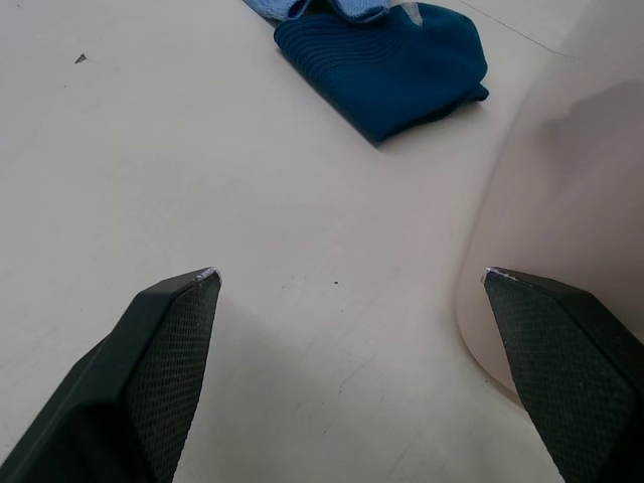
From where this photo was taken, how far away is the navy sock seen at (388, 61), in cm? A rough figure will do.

Maybe 20 centimetres.

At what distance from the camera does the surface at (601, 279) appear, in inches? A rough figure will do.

It's about 3 inches away.

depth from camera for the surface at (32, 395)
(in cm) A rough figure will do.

Around 10 centimetres.

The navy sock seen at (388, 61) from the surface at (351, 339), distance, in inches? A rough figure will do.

Roughly 6 inches.

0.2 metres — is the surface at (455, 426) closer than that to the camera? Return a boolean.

true

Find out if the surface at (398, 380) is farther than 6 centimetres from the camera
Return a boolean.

true

